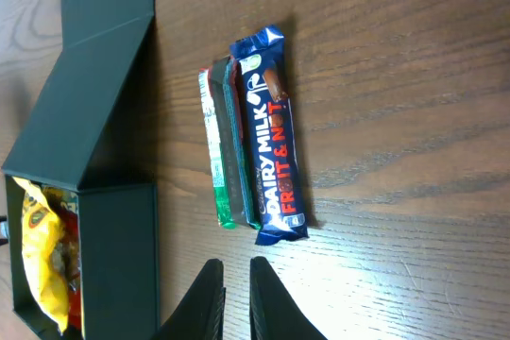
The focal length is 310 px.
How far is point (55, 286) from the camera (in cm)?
33.5
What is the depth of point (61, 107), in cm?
33.9
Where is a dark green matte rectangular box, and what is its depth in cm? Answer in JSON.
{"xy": [56, 157], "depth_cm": 29.4}
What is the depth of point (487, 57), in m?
0.147
